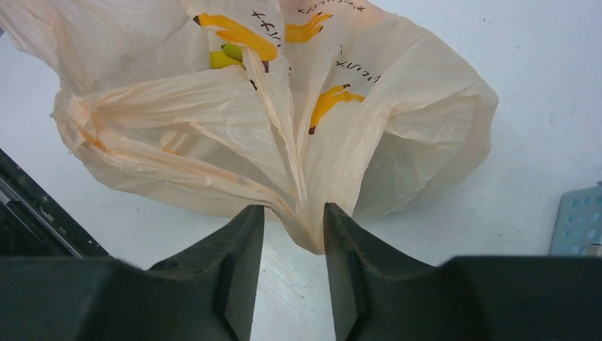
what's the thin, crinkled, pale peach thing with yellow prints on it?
a plastic bag

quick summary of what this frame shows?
A black two-finger gripper pinches a pale plastic bag printed with bananas over a white surface, with part of a blue object at the right edge.

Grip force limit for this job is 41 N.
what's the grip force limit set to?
41 N

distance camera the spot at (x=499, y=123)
33.6 centimetres

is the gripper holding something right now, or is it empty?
It's holding something, with thin material pinched between its two fingertips.

